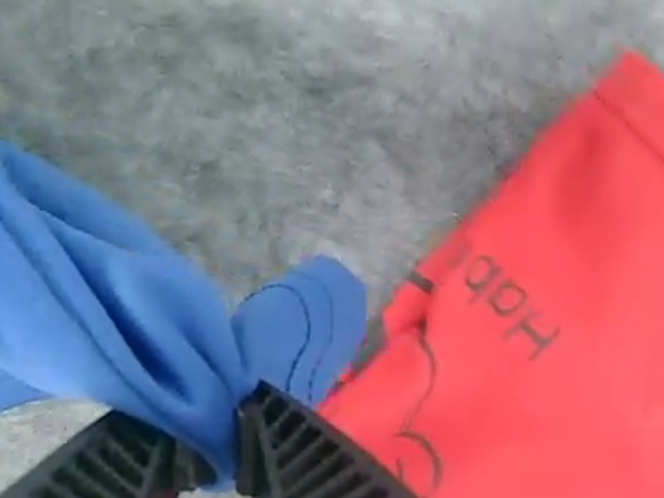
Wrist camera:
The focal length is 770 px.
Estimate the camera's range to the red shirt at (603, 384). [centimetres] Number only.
28.0

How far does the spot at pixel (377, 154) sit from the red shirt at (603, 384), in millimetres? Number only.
114

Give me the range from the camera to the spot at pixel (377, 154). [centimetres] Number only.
27.3

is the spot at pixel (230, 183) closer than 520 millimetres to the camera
yes

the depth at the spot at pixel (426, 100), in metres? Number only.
0.274

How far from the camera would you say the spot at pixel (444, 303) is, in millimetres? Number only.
263

